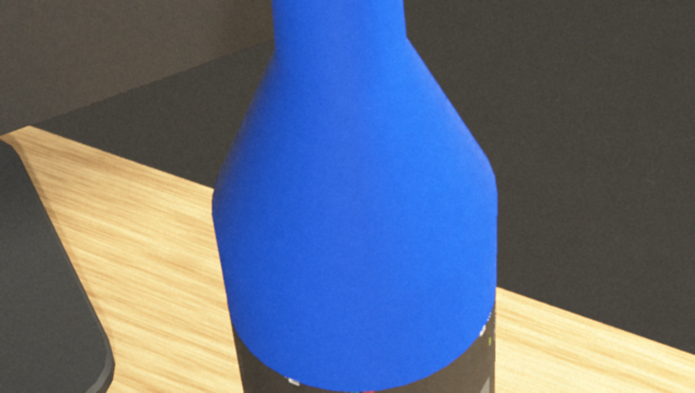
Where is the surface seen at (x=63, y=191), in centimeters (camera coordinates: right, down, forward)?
(-12.5, -0.2, 68.7)

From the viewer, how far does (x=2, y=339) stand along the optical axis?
618 mm

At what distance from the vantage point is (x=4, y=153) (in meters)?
0.69

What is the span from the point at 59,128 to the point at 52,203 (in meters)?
1.25

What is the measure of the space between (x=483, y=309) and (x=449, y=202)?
0.144 feet

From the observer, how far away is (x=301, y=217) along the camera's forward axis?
38.3cm

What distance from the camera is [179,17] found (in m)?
0.60

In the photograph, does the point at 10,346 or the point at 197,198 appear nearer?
the point at 10,346

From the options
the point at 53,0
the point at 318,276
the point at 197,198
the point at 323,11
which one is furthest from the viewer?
the point at 197,198

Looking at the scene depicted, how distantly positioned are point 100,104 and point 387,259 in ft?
5.20

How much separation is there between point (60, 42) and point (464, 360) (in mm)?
234

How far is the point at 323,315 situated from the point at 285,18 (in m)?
0.08

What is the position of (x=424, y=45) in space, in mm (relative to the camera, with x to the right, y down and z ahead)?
(98, -191, 1973)

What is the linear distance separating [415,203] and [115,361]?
0.877 ft

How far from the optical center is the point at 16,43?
574 millimetres

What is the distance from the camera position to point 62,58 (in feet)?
1.93

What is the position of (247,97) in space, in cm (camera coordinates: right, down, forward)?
(-12.4, -12.3, 192.6)

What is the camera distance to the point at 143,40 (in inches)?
23.62

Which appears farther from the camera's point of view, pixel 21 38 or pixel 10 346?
pixel 10 346

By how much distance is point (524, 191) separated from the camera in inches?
70.26

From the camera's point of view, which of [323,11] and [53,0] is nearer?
[323,11]

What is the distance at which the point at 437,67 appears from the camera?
1.94 m

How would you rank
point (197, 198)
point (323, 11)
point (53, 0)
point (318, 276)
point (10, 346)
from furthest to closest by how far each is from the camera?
point (197, 198) > point (10, 346) > point (53, 0) > point (318, 276) > point (323, 11)
